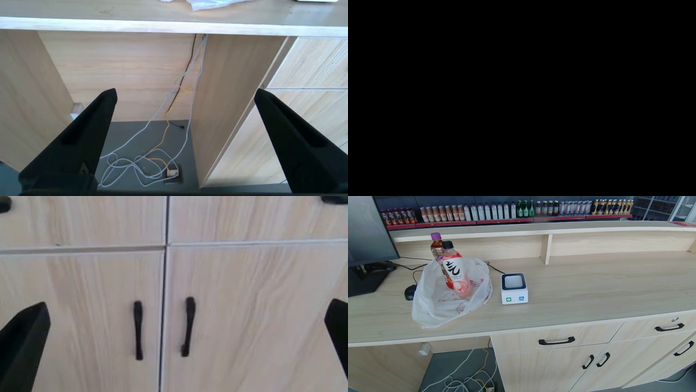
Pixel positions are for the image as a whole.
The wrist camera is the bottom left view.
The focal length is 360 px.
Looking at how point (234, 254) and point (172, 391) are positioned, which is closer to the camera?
point (234, 254)

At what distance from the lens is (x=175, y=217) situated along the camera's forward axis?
433mm

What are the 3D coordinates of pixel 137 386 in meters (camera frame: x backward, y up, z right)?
(-0.697, -0.182, -0.073)

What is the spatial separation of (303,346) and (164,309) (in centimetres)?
27.9

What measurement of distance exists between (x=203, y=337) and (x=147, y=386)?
184mm

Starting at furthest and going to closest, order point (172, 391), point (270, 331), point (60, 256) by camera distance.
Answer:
point (172, 391) → point (270, 331) → point (60, 256)

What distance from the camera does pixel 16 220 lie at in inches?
15.99

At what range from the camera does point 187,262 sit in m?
0.485

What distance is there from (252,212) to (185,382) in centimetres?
38.1

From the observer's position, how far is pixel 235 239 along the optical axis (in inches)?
18.71

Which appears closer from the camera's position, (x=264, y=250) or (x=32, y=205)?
(x=32, y=205)

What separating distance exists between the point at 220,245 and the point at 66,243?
0.193 metres

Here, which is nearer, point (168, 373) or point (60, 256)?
point (60, 256)

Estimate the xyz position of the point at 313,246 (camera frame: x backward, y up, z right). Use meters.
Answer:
(-0.488, 0.061, 0.184)

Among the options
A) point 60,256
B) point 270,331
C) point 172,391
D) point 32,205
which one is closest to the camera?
point 32,205

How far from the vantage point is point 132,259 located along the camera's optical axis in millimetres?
476

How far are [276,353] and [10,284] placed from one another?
0.460m

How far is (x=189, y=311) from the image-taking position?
530 mm

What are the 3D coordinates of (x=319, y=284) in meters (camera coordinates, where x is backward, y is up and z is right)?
(-0.533, 0.013, 0.210)

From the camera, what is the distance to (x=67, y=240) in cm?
43.7

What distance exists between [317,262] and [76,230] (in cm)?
32.3

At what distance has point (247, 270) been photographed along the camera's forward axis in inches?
19.92

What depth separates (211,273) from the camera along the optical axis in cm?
50.3
